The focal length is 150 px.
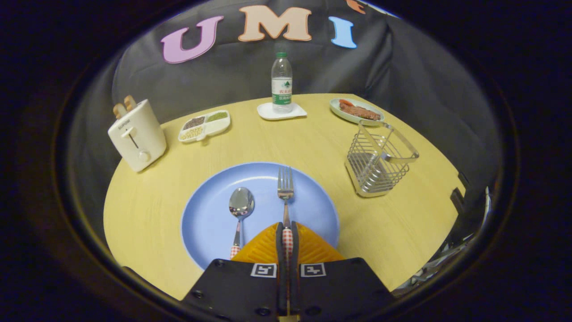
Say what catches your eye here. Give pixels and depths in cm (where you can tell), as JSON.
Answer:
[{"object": "spoon", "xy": [240, 210], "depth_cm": 18.3}, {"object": "fork", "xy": [286, 196], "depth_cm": 19.2}, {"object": "water bottle", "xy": [281, 82]}, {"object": "table", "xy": [147, 210]}, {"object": "white coaster", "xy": [267, 112], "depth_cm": 43.2}, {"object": "white toaster", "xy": [136, 135]}]

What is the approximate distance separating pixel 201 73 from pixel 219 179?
1.953 feet

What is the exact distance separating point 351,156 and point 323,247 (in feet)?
0.63

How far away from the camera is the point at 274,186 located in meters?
0.22

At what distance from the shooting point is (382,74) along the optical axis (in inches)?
25.42

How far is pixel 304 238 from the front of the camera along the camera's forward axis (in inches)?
4.20

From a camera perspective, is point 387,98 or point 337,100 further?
point 387,98

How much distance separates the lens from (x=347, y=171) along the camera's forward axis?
0.26m

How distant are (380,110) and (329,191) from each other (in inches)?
24.36

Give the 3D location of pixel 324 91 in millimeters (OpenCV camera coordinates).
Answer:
(190, -471, 683)

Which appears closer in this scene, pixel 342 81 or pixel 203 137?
pixel 203 137

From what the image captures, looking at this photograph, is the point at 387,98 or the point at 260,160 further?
the point at 387,98

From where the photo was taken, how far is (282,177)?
0.21 metres

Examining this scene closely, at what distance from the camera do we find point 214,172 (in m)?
0.25

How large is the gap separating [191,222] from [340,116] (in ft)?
1.66

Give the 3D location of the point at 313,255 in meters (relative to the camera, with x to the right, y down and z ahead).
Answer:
(0.017, 0.068, 0.081)

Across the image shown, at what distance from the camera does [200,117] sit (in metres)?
0.39

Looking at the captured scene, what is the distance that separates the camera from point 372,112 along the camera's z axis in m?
0.39
